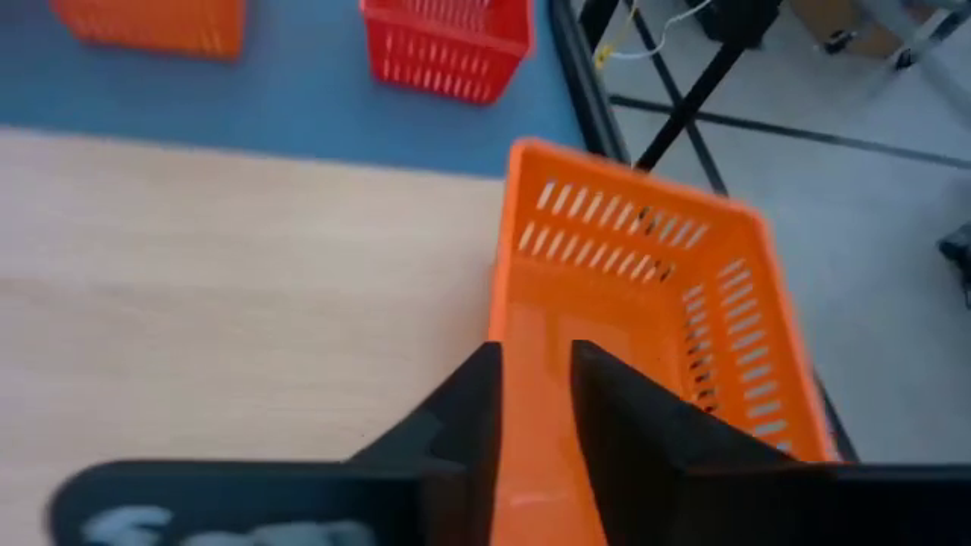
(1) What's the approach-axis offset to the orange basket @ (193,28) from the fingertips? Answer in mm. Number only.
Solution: 229
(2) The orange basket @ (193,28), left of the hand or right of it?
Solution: left
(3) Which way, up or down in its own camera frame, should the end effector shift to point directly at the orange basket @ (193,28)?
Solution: up
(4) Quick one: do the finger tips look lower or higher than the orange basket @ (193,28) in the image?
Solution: lower
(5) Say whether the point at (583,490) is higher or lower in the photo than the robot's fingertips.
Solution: lower
